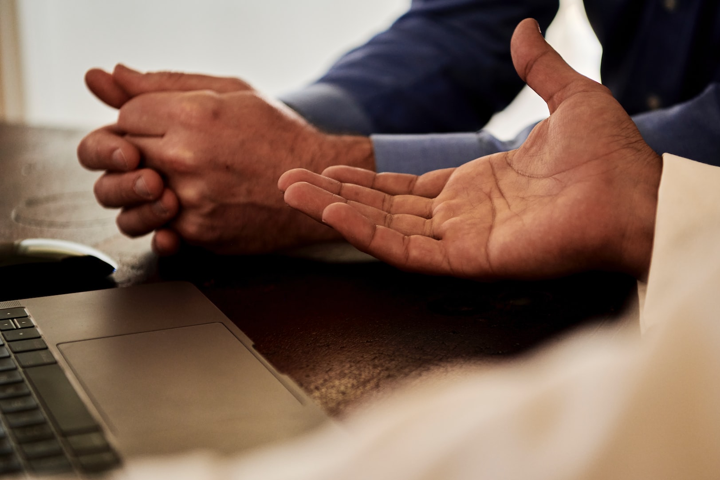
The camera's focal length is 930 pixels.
From the camera, how far is point (x=492, y=175), in inches?
~24.2 inches
What is the distance between the keyboard key at pixel (x=61, y=399) and the trackpad at pixel (x=184, y=391), measured point to point, in inches?
~2.1 inches
Guess how far the keyboard key at pixel (x=61, y=399) is from the lens. Report lengths in inches.
~16.2 inches
Which is further off, point (x=473, y=470) or the trackpad?
the trackpad
please estimate depth for point (x=28, y=452)
Report lengths in inches.
~14.6 inches
Depth reading at point (x=174, y=378), in inches?
~17.2 inches
